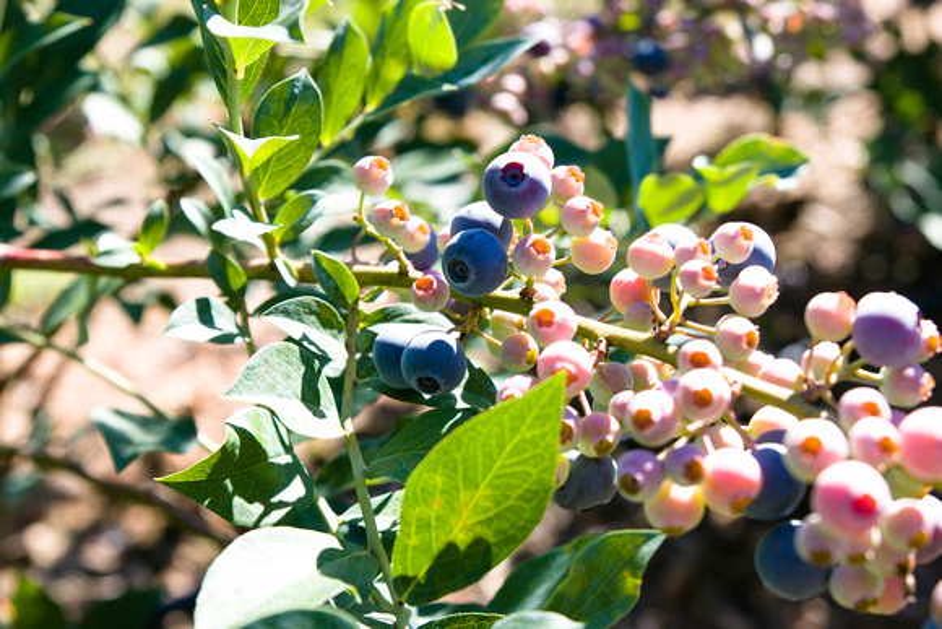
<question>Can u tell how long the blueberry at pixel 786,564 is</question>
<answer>About 1.4cm.</answer>
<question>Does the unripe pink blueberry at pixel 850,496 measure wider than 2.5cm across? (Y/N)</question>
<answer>N.</answer>
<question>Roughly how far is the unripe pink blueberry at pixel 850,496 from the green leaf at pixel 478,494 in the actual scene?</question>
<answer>Estimated: 6.4cm.</answer>
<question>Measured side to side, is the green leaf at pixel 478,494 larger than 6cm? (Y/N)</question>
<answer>N.</answer>
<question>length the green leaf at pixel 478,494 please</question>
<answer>4.9cm, roughly.</answer>
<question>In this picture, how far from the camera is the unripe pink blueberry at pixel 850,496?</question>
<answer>21.7cm.</answer>
